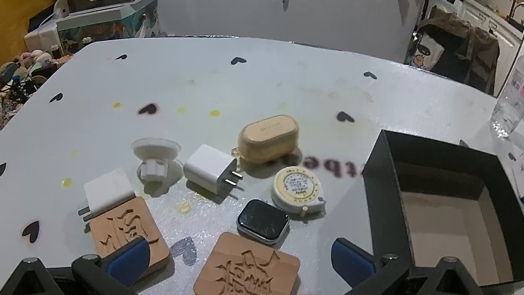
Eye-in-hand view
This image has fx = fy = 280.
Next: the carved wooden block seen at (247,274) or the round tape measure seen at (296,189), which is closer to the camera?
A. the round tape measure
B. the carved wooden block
B
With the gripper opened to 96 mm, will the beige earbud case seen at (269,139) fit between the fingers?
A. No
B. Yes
B
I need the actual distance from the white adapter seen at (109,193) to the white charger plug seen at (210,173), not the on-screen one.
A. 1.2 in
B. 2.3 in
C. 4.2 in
C
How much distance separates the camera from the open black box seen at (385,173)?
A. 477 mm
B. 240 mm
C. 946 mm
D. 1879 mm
B
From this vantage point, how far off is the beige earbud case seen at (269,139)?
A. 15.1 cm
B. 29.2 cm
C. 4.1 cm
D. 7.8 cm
B
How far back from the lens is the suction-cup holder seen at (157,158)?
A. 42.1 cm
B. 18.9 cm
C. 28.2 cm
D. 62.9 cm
C
